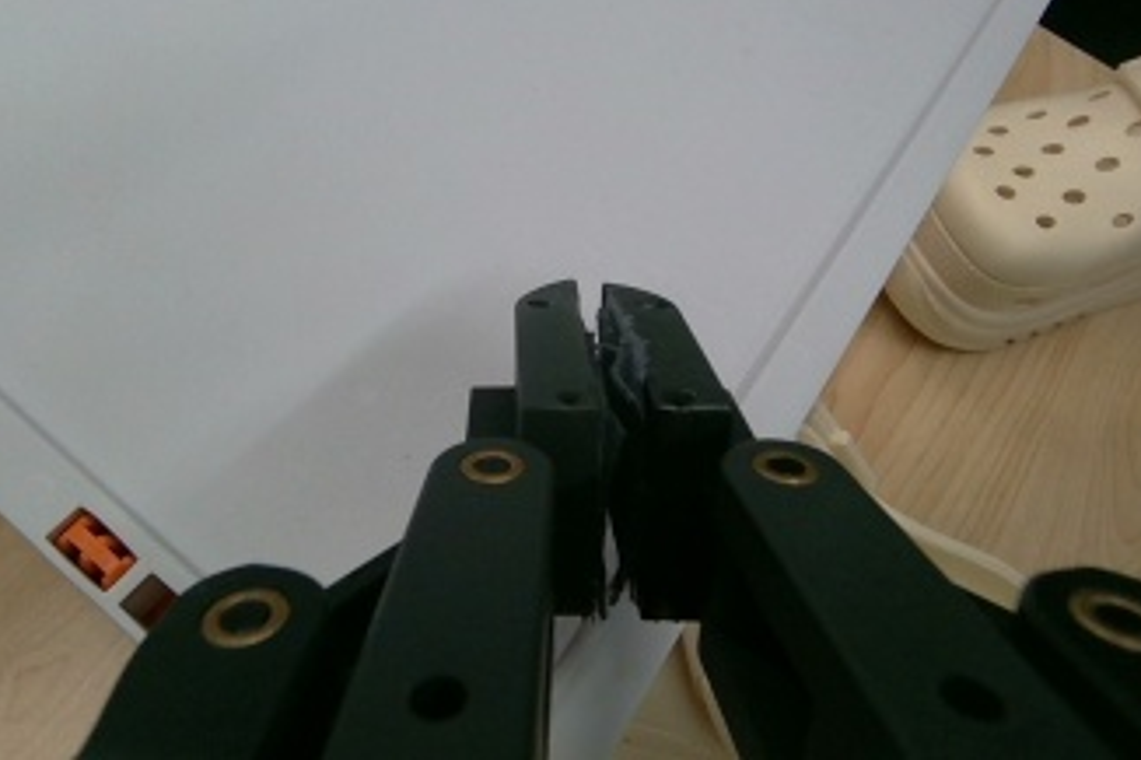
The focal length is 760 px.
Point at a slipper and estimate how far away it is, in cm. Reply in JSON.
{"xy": [1093, 208], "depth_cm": 30.5}
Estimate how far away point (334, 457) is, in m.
0.10
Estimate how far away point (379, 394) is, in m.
0.11
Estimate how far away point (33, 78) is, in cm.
12.1
